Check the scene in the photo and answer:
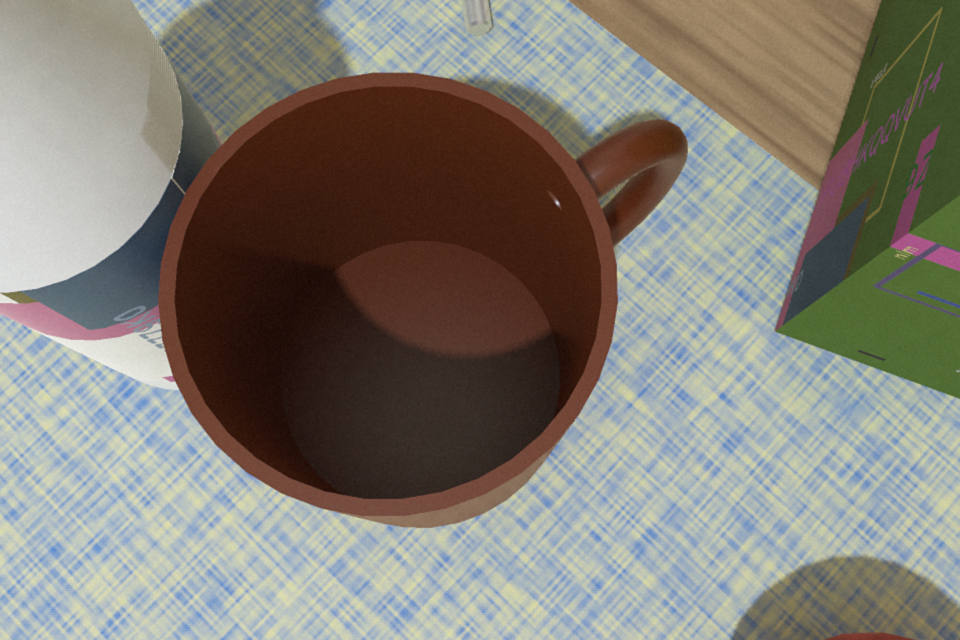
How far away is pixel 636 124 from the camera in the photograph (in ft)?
0.693

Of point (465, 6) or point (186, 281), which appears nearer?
point (186, 281)

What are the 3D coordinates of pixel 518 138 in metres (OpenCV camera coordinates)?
(0.008, -0.036, 0.197)

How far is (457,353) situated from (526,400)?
0.93 inches

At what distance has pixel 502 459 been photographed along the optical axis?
0.277 metres

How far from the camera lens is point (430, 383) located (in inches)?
11.10

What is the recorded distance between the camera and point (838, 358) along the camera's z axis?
28.8 cm

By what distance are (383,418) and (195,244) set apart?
10.0cm

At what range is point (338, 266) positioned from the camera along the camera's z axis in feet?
0.946

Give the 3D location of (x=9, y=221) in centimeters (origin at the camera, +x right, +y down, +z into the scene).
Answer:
(-7.3, -1.5, 15.5)

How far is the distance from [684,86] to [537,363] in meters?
0.099

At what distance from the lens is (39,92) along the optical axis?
14.7cm

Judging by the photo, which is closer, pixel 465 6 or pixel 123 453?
pixel 123 453

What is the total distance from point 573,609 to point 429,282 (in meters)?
0.100

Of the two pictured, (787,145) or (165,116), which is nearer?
(165,116)

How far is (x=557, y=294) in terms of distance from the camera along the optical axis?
253 millimetres

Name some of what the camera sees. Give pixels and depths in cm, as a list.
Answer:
- mug [401,291]: 28.8 cm

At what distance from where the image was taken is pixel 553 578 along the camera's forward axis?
0.274 metres
